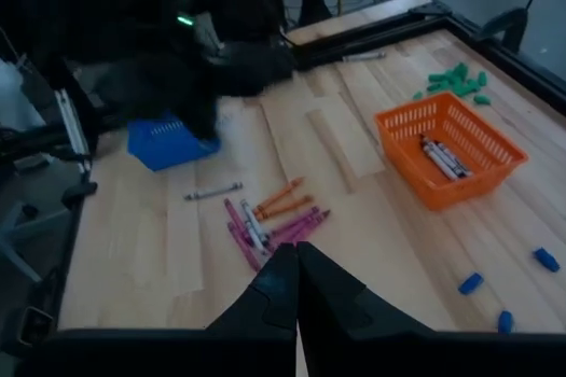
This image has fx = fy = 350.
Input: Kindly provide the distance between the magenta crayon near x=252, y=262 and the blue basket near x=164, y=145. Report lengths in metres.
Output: 0.248 metres
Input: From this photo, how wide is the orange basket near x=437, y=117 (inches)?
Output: 4.6 inches
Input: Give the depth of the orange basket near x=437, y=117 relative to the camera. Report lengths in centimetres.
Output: 49.7 centimetres
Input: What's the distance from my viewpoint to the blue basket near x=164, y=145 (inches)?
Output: 21.9 inches
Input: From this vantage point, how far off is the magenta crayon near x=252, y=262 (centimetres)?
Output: 43.2 centimetres
